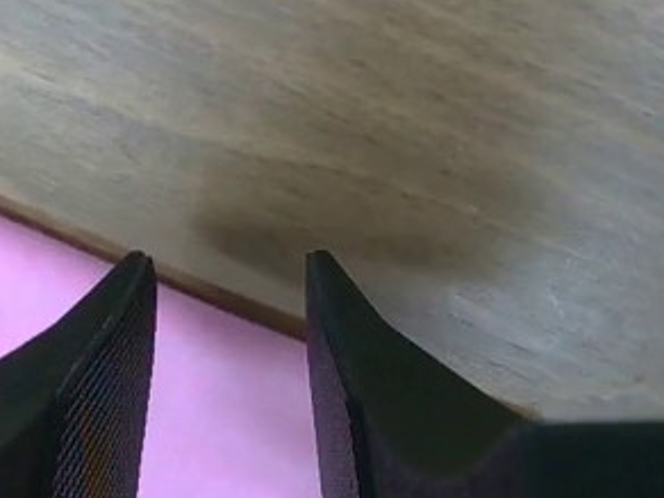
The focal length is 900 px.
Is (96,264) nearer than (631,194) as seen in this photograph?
No

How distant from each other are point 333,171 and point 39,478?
88 mm

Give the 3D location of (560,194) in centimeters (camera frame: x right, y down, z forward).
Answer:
(3.7, -0.9, 15.0)

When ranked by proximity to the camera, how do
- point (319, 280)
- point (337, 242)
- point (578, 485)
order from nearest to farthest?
point (578, 485)
point (319, 280)
point (337, 242)

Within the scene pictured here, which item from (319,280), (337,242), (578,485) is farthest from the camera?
(337,242)

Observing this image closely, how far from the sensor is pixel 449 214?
154 millimetres

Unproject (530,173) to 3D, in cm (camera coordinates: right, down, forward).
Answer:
(3.2, -1.2, 14.9)

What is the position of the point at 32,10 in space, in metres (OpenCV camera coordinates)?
(-0.051, -0.041, 0.148)

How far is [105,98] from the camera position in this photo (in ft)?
0.504

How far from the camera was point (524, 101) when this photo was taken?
143 millimetres

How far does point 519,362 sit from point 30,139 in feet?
0.317

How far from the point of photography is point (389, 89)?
146 millimetres

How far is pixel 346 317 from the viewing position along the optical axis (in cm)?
11.4

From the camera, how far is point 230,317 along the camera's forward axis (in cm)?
17.0

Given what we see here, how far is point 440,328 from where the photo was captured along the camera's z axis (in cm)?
16.5

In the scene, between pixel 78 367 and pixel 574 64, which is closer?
pixel 78 367

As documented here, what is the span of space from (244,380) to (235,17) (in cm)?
7.0

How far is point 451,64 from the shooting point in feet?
0.467

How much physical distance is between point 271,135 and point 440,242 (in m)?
0.034

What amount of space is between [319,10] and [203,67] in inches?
0.88

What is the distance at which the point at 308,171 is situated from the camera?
15.4 cm

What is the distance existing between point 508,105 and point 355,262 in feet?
0.127
